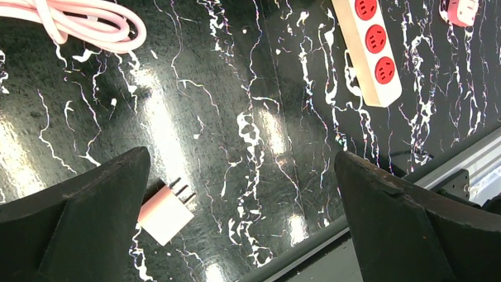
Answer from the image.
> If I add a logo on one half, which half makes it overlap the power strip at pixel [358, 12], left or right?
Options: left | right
right
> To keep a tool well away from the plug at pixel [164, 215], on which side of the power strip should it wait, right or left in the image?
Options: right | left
right
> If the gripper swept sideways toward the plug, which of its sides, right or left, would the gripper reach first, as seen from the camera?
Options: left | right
right
